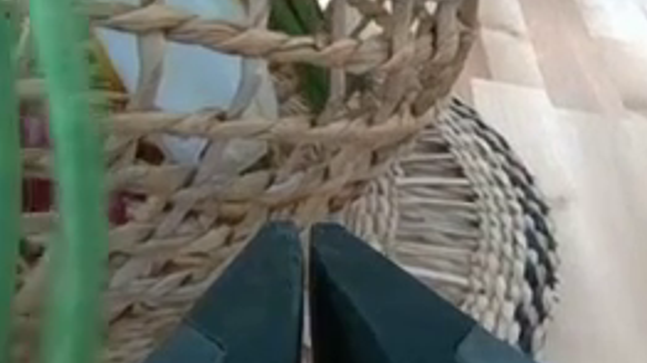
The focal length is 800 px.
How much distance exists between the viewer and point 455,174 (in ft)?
1.079

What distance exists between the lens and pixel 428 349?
2.81 inches

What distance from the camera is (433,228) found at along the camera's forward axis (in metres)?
0.300

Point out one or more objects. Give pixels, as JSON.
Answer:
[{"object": "basket", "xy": [179, 196]}]

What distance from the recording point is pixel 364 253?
9.5cm

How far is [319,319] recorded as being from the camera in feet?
0.303

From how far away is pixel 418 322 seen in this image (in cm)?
7.7

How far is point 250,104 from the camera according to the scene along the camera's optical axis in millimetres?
165

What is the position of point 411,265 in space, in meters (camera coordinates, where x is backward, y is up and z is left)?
(-0.282, -0.028, -0.029)

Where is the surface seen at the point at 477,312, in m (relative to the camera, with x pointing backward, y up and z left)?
(-0.269, -0.042, -0.049)

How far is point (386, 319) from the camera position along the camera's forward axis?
0.077 m
